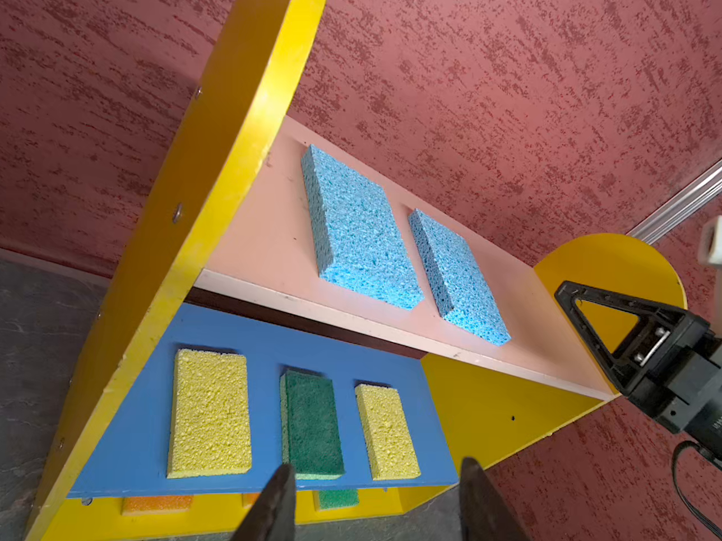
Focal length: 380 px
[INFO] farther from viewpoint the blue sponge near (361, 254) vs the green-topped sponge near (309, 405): green-topped sponge
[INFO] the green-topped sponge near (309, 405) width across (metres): 0.07
